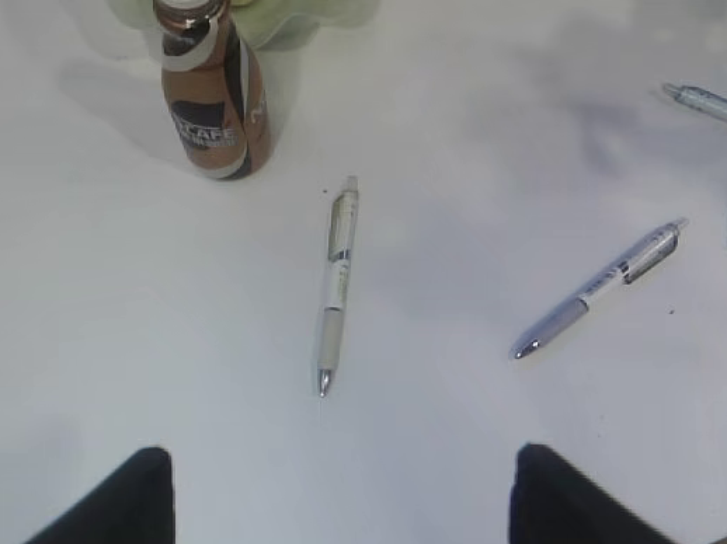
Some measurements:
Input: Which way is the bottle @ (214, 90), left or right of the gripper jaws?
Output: left
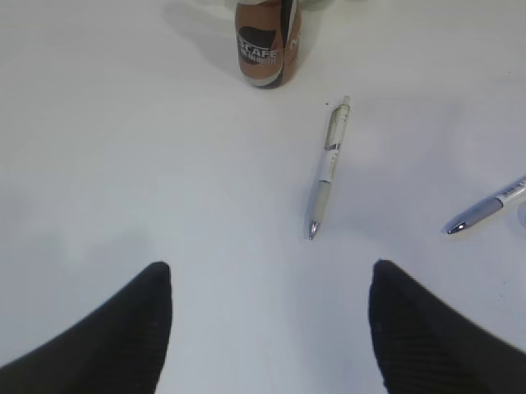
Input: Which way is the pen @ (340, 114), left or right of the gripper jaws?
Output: right
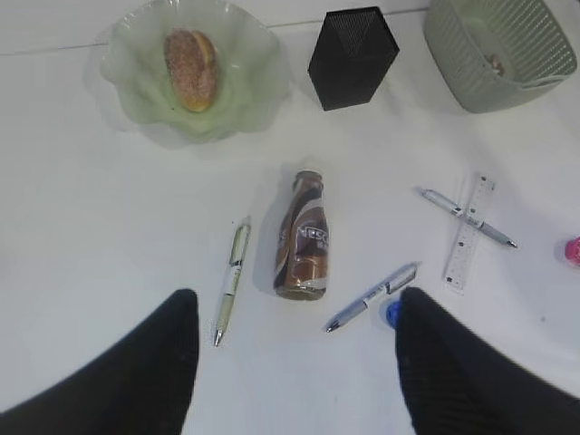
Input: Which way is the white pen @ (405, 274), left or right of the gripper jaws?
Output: right
